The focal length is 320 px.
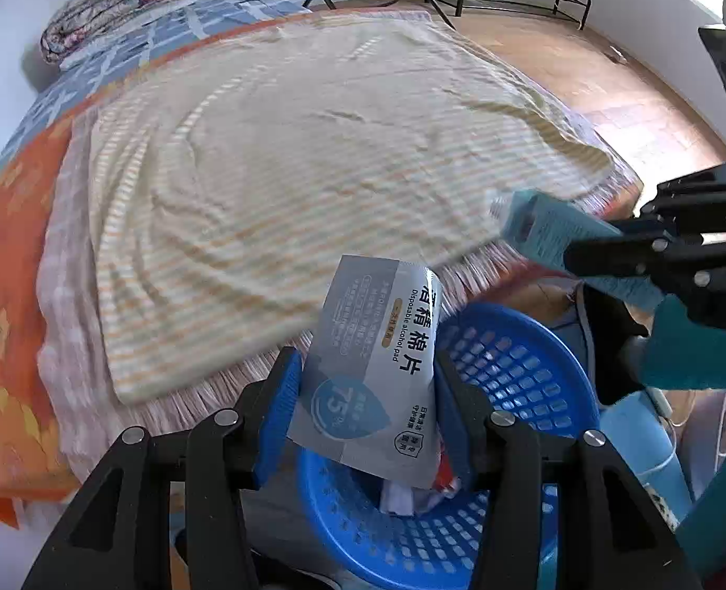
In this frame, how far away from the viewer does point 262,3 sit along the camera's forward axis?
57.3cm

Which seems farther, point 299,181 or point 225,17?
point 225,17

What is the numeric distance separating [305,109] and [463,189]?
17.3 cm

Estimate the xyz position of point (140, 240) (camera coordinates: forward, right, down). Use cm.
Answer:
(20.9, -17.5, -4.0)

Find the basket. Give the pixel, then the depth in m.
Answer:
(518, 363), 0.296 m

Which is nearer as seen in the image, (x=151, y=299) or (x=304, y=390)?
(x=304, y=390)

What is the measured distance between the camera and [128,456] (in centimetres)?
5.7

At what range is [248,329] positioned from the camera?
189 mm

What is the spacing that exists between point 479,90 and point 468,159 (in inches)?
5.88

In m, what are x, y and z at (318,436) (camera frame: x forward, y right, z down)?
(0.112, -0.017, 0.053)

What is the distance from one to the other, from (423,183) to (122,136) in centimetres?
34.4

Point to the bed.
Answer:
[308, 153]

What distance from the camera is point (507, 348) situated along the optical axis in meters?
0.291

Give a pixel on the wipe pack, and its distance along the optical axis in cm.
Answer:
(379,363), 11.2 cm

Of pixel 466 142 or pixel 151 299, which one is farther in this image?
pixel 466 142

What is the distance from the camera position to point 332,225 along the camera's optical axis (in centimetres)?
22.2

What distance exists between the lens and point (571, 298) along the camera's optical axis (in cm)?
53.9

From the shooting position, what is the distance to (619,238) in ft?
0.348

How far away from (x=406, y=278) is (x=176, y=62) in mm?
504

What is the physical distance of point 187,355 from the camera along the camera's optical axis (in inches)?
7.10
